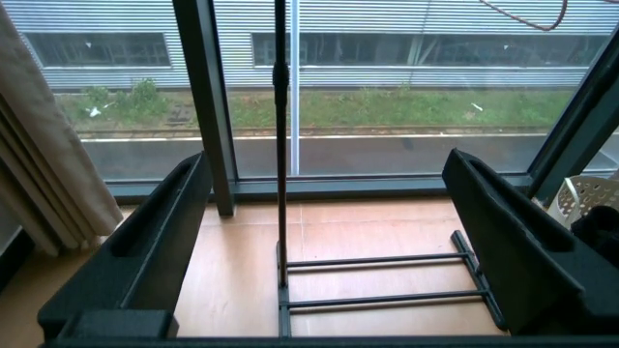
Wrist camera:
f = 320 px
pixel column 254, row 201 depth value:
127.1 cm
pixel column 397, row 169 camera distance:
135.9 cm
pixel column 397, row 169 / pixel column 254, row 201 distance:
61.7 cm
